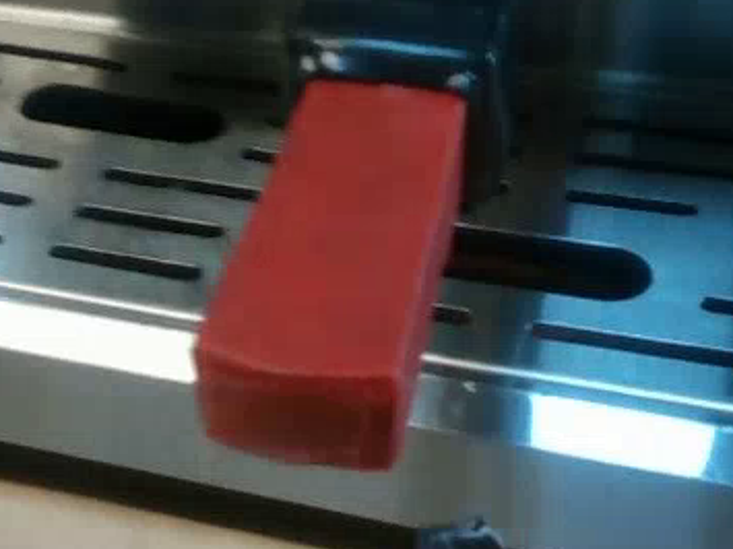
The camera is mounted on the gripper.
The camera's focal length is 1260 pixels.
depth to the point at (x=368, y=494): 26 centimeters
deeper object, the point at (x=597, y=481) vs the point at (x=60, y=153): The point at (x=60, y=153)
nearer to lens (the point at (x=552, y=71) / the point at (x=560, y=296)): The point at (x=560, y=296)
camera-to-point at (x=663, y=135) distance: 32 centimeters
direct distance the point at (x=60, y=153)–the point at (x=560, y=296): 13 centimeters
